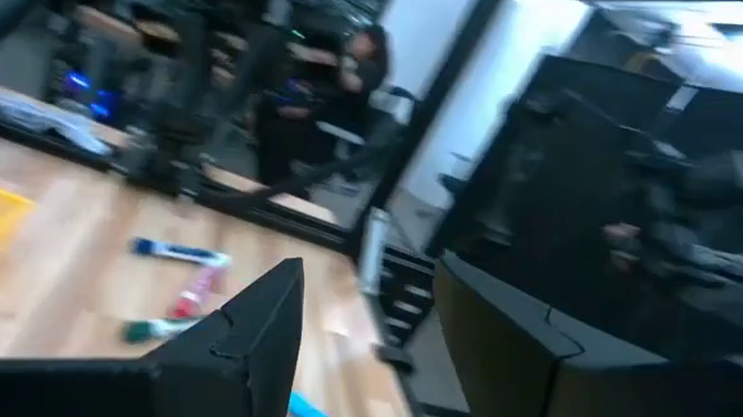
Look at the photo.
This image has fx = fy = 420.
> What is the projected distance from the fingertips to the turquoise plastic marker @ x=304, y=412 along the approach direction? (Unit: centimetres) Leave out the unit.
21.1
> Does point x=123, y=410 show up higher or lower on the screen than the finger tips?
lower
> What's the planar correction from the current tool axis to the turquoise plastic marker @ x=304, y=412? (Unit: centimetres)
4.0 to the left; 26.8 down
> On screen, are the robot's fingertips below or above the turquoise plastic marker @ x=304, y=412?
above
